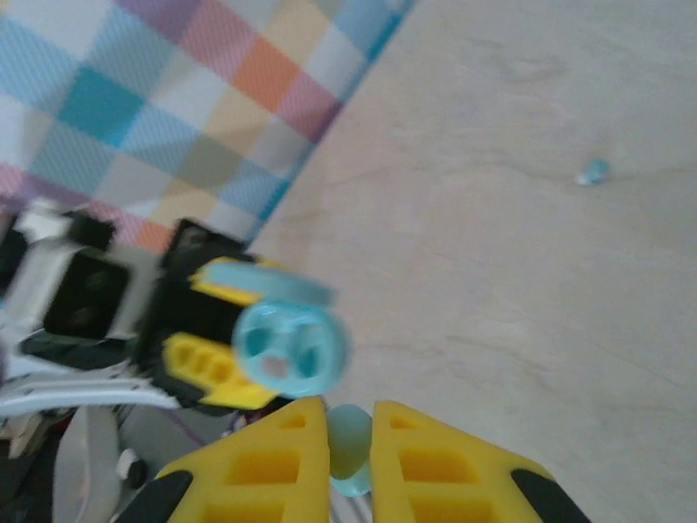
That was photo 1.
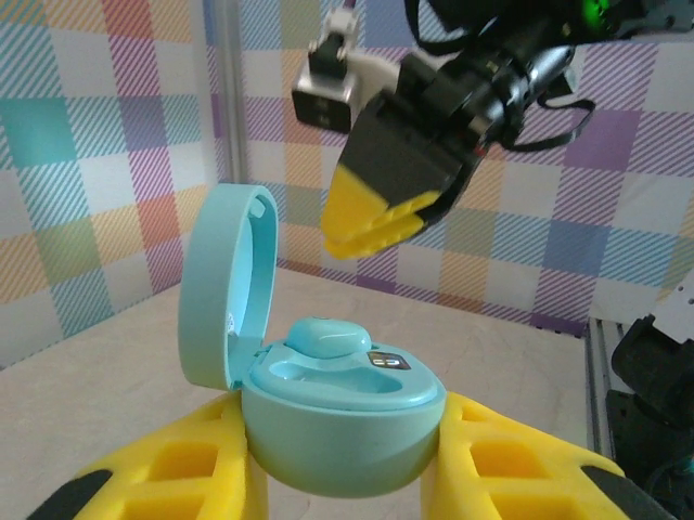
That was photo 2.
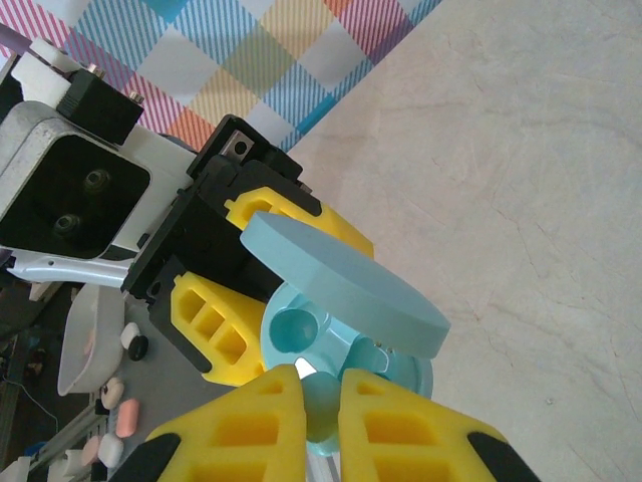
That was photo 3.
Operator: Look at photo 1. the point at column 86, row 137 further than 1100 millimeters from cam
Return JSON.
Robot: {"value": false}
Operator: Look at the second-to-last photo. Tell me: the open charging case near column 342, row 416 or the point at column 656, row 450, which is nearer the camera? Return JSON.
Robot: {"value": "open charging case near column 342, row 416"}
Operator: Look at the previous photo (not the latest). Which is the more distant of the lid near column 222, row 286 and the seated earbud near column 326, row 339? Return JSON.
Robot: {"value": "seated earbud"}
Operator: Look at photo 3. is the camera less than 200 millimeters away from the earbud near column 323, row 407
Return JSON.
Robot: {"value": true}
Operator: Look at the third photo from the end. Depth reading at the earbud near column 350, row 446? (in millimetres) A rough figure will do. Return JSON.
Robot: {"value_mm": 90}
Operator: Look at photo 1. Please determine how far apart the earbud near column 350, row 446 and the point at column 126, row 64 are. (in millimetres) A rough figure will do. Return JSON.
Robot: {"value_mm": 659}
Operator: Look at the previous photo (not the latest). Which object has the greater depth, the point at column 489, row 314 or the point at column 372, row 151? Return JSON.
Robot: {"value": "point at column 489, row 314"}
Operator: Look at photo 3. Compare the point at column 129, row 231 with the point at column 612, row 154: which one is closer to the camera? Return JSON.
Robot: {"value": "point at column 129, row 231"}
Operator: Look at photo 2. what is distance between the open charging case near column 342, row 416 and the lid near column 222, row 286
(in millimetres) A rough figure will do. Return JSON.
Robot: {"value_mm": 26}
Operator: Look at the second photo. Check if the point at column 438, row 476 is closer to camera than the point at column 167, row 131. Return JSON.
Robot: {"value": true}
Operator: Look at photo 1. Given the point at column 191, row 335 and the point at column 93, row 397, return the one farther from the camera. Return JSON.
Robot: {"value": "point at column 93, row 397"}
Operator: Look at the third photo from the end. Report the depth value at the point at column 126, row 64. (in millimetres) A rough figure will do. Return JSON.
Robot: {"value_mm": 586}
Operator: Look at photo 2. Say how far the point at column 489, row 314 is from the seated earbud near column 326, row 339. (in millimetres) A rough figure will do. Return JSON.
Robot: {"value_mm": 775}
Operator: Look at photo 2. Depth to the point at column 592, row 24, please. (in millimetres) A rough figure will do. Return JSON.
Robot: {"value_mm": 245}
